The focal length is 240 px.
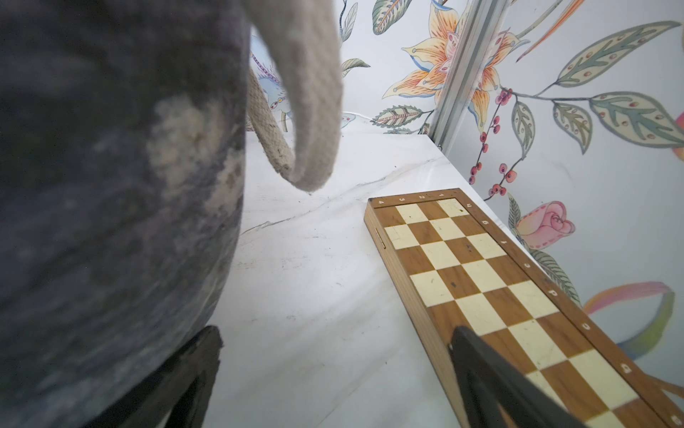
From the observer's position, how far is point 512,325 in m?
0.173

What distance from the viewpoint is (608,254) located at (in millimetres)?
244

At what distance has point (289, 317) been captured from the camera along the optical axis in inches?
7.69

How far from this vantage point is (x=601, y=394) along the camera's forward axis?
5.76 inches

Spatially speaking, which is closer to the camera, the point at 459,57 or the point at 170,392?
the point at 170,392

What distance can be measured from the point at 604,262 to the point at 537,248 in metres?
0.070

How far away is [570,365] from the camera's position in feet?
0.514

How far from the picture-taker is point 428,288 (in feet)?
0.622

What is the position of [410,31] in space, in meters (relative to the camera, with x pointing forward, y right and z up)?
(0.401, 0.129, 0.271)

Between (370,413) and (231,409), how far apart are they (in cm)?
8.8

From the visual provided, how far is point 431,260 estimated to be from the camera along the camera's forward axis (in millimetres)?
210

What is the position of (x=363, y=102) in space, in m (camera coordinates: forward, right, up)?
(0.463, 0.057, 0.186)

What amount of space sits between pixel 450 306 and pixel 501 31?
0.408 metres

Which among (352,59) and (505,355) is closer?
(505,355)

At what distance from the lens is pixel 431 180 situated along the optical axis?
356 millimetres

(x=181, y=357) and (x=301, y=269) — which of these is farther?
(x=301, y=269)

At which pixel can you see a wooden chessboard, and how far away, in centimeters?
[481,282], 19.8 centimeters

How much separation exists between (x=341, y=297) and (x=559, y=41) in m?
0.379
